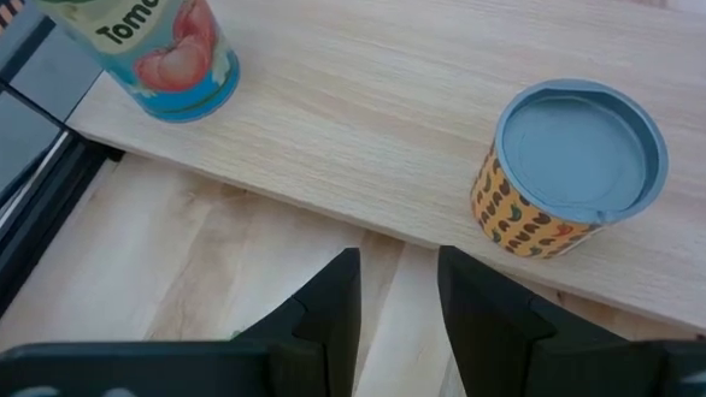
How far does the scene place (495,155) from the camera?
0.153 m

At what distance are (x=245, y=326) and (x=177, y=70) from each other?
15.1 centimetres

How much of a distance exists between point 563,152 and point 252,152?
0.162m

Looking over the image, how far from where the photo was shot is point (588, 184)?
5.99 inches

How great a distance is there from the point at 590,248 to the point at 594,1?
16.9cm

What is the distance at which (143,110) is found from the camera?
0.798 ft

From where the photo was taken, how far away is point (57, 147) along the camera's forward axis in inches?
10.73

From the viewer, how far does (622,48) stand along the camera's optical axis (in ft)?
0.765

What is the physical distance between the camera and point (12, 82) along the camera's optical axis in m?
0.220

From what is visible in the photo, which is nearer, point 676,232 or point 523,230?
point 523,230

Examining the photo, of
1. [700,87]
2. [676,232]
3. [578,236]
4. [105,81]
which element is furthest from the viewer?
[105,81]

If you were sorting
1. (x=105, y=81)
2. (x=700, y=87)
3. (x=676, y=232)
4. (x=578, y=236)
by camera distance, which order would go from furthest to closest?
(x=105, y=81)
(x=700, y=87)
(x=676, y=232)
(x=578, y=236)

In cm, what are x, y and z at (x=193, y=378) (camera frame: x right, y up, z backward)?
(-1.5, -1.7, -3.6)

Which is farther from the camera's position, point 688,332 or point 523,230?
point 688,332

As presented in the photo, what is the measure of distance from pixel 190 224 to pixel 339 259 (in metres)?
0.199

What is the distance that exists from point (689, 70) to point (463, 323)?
0.808ft

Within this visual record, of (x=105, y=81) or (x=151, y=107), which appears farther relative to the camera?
(x=105, y=81)

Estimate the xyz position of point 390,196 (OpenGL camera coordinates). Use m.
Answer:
(0.021, 0.001, -0.211)

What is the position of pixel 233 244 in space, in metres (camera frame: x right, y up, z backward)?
(-0.078, -0.030, -0.257)

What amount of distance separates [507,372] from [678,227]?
0.187 meters

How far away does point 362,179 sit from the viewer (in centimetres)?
21.6

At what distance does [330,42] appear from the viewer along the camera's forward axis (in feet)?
0.835

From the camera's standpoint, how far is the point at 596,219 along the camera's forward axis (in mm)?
138
